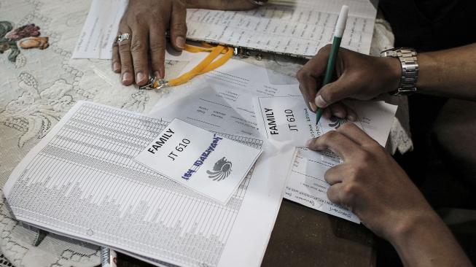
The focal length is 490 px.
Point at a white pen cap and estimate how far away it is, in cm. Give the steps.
Pixel: (341, 22)
Opposite edges: (337, 36), (345, 5)
Size in pixels = sqrt((345 - 337)^2 + (36 - 5)^2) = 32 px
Real size: about 3.5 cm
Distance = focal length * real size / size in pixels = 490 * 3.5 / 32 = 53.6 cm
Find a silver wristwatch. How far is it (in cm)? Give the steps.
Pixel: (406, 69)
Opposite edges: (401, 47), (410, 94)
Size in pixels = sqrt((410 - 401)^2 + (94 - 47)^2) = 48 px
Real size: about 6.1 cm
Distance = focal length * real size / size in pixels = 490 * 6.1 / 48 = 62.3 cm
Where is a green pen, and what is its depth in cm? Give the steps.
Pixel: (333, 53)
Opposite edges: (315, 123), (345, 5)
Size in pixels = sqrt((345 - 315)^2 + (123 - 5)^2) = 122 px
Real size: about 13.5 cm
Distance = focal length * real size / size in pixels = 490 * 13.5 / 122 = 54.2 cm
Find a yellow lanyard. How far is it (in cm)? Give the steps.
Pixel: (198, 68)
Opposite edges: (141, 88), (232, 48)
Size in pixels = sqrt((232 - 141)^2 + (88 - 48)^2) = 99 px
Real size: about 13.6 cm
Distance = focal length * real size / size in pixels = 490 * 13.6 / 99 = 67.3 cm
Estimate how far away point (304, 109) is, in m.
0.609
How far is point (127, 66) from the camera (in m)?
0.654
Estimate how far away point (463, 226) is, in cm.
82.9
